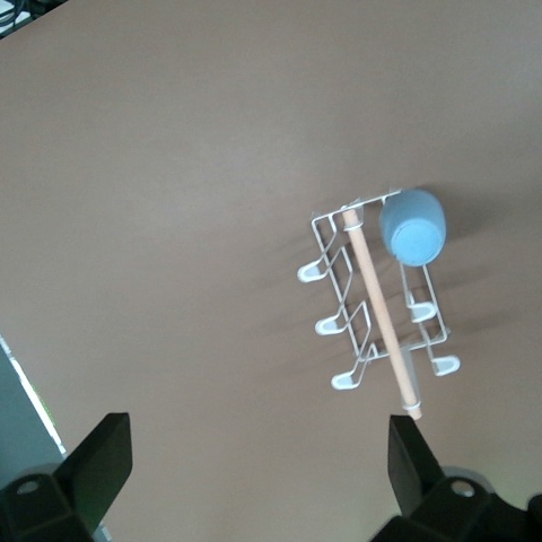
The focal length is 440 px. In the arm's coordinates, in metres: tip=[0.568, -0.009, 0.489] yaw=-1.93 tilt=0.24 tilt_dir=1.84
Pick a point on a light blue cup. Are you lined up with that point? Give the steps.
Light blue cup: pixel (412, 223)
Going straight down, the gripper lands at: (344, 243)
Gap right in the picture ~ 0.080 m
Gap up in the picture ~ 0.046 m
Picture right, in the arm's axes = (cos(yaw), sin(yaw)) = (cos(-1.93), sin(-1.93)) = (-0.352, -0.936)
Picture up, in the arm's axes = (-sin(yaw), cos(yaw)) = (0.936, -0.352)
Move = gap right * picture right + gap up * picture up = 0.080 * (-0.352, -0.936) + 0.046 * (0.936, -0.352) = (0.015, -0.091) m
New position = tip + move = (0.568, -0.009) + (0.015, -0.091) = (0.583, -0.100) m
Distance to move = sqrt(0.015**2 + (-0.091)**2) = 0.092 m
Lined up (within 0.02 m)? 0.092 >= 0.02, so no
